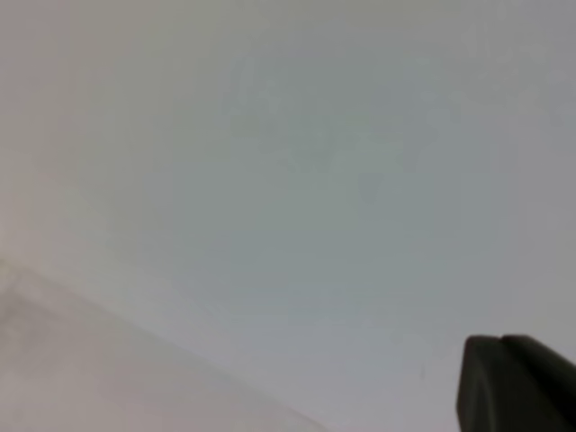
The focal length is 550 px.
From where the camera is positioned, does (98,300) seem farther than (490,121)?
Yes

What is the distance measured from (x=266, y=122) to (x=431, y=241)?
0.18m

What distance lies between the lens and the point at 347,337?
0.57 metres

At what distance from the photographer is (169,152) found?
51.1 centimetres

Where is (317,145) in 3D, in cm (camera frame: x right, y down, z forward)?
(3.4, -7.5, 47.4)

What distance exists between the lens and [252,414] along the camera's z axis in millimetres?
579

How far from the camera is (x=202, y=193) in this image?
521 mm

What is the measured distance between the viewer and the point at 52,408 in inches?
17.52

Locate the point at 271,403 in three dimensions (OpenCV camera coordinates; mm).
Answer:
(-8, 192, 616)

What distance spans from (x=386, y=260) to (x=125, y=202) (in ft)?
0.88

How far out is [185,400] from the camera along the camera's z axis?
541mm

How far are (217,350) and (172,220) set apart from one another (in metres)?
0.15

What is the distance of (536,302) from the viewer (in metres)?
0.49

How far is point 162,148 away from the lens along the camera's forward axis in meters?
0.51

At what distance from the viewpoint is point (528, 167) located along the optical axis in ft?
1.46

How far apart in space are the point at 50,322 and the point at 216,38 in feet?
1.03

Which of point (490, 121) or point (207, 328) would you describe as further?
point (207, 328)

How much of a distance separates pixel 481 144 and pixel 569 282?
14.5 cm

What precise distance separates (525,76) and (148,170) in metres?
0.33

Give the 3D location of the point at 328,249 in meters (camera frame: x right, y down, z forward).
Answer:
(0.048, 0.017, 0.514)
